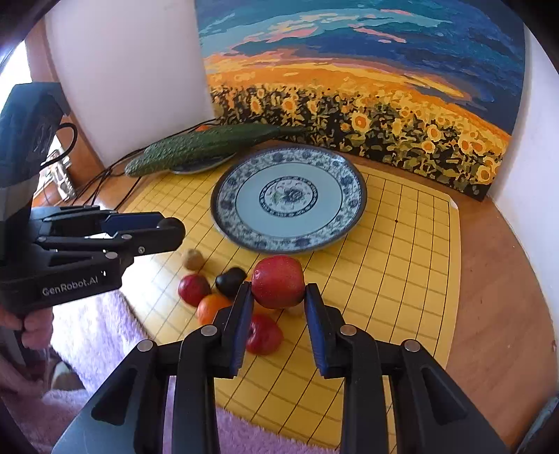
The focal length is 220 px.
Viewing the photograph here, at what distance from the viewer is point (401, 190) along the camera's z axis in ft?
0.773

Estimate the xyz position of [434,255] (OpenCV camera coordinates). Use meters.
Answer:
(0.158, 0.022, 0.179)

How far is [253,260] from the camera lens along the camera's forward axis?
0.674 ft

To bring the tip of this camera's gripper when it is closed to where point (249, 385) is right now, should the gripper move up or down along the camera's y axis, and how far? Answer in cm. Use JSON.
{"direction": "down", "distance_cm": 8.2}

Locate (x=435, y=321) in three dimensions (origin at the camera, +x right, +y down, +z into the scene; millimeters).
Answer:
(137, 78, 142)

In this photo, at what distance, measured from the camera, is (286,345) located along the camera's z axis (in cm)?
15.5

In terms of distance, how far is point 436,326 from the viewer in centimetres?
13.9

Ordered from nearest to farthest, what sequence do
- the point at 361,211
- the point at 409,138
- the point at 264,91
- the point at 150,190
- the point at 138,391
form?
1. the point at 138,391
2. the point at 361,211
3. the point at 409,138
4. the point at 264,91
5. the point at 150,190

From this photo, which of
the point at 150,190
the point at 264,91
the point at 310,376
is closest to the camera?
the point at 310,376

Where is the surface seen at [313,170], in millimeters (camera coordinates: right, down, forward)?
(43, -82, 266)

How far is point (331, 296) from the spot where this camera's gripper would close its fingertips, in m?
0.065

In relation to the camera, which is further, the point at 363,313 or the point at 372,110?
the point at 372,110

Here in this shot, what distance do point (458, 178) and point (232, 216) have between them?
0.309 m

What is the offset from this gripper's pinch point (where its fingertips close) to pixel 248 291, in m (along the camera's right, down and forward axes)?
(-0.017, -0.008, -0.026)

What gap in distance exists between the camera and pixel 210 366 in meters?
0.059

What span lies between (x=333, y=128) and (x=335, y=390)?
0.313 meters

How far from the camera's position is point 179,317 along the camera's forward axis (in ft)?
0.581

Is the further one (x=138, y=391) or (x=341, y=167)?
(x=341, y=167)

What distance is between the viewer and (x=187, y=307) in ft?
0.598

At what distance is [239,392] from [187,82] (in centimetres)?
51.5

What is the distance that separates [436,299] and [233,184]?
260 millimetres

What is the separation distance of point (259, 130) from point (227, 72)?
0.139m

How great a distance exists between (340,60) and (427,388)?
31.2cm

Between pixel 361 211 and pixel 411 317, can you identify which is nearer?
pixel 411 317

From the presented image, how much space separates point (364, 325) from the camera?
0.155 metres

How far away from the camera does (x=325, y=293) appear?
0.579 feet

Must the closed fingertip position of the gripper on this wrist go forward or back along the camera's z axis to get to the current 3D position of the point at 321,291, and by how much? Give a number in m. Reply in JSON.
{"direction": "forward", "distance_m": 0.049}
